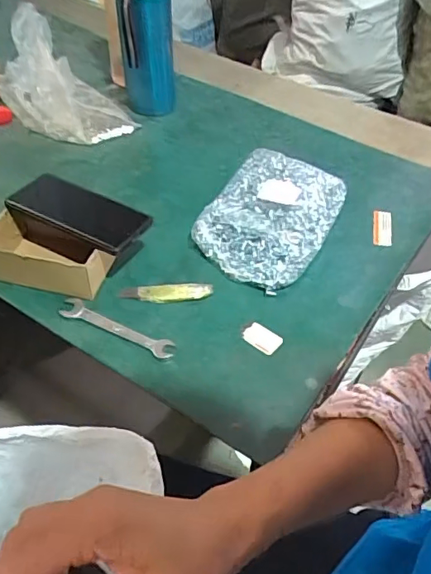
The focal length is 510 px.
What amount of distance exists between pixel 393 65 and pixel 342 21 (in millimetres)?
218

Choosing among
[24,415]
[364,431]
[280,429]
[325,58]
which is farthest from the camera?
[325,58]

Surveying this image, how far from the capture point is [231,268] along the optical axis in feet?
2.124

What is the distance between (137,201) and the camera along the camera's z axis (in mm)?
741

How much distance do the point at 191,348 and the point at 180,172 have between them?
336 millimetres

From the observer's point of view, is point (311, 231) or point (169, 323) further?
point (311, 231)

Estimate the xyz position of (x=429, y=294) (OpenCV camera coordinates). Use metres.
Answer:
(0.366, 0.013, 0.862)

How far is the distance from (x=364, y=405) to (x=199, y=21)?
1.751 metres

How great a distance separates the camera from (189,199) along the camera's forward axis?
30.34 inches

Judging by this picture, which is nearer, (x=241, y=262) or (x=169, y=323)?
(x=169, y=323)

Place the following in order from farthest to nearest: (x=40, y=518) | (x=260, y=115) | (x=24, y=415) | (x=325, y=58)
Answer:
(x=325, y=58), (x=24, y=415), (x=260, y=115), (x=40, y=518)

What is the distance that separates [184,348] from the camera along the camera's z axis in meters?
0.558

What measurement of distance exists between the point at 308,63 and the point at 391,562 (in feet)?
5.855

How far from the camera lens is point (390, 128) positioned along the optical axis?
0.955m

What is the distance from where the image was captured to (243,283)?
25.34 inches

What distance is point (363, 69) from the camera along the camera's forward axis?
177.4 centimetres

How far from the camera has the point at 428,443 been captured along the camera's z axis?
1.082 ft

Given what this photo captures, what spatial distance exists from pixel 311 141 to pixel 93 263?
20.22 inches

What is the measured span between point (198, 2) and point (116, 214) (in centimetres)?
139.5

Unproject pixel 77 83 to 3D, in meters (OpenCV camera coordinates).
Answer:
(-0.214, -0.315, 0.853)

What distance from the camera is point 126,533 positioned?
0.243 metres

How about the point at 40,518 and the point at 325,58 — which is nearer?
the point at 40,518

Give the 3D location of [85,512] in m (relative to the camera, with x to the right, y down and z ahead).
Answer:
(-0.065, 0.113, 0.252)
